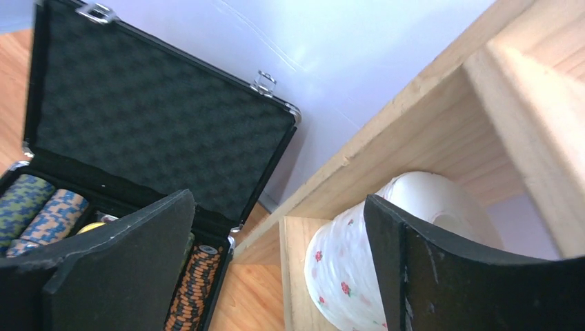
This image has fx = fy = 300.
remaining gripper advance to the case at (157, 136), in mm? -> 186 millimeters.
From the tips of the fingers, how far is it to the white dotted paper towel roll, in mm? -> 106 millimeters.
Determine the left-right offset of the case at (157, 136) from the fingertips. Use mm. -> Left by 163 millimeters.
